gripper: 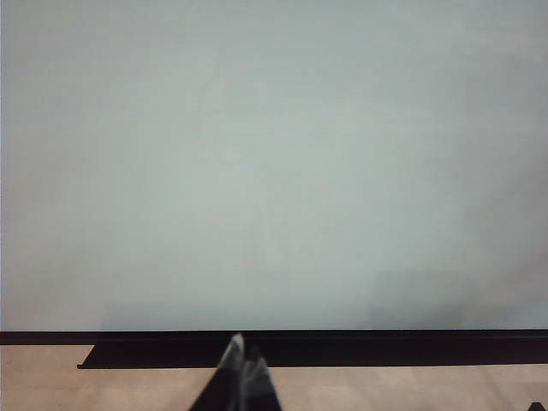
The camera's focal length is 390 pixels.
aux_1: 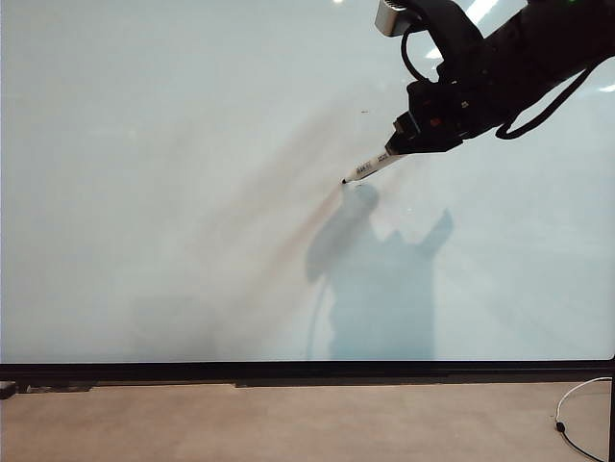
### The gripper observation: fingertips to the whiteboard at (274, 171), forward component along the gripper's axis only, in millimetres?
Around 314 mm

